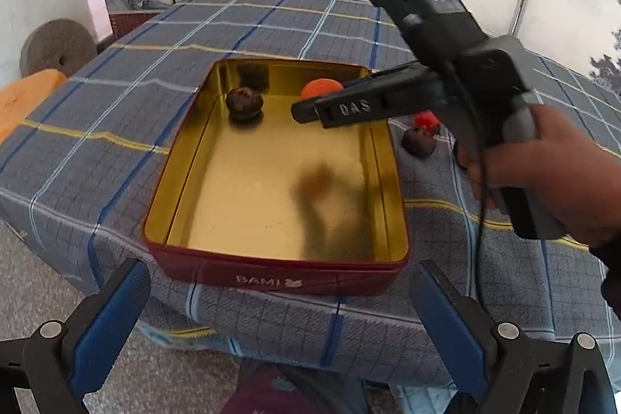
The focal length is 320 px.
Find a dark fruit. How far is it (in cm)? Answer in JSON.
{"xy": [243, 101], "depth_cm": 33.1}
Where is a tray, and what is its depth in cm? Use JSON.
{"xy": [275, 202], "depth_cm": 27.1}
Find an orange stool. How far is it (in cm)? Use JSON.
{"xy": [7, 110], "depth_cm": 66.2}
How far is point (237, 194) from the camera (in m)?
0.277
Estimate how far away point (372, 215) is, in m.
0.262
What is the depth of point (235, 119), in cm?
34.5
